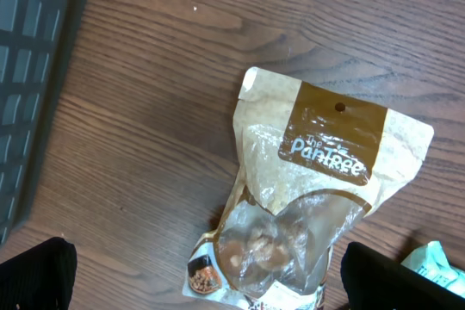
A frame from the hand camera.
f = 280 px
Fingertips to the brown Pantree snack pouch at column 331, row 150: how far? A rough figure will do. about 16 cm
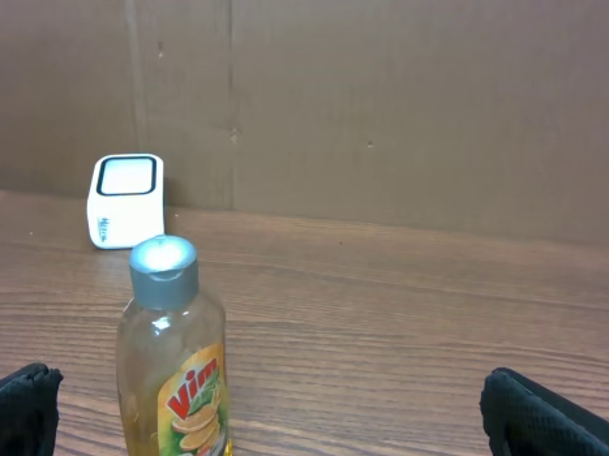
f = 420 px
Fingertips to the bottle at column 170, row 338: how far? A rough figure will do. about 12 cm
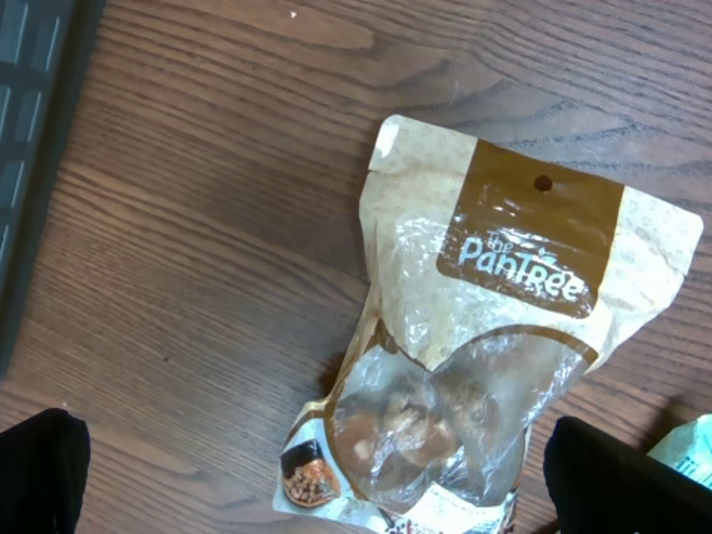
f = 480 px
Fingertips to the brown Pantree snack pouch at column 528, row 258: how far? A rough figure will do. about 16 cm
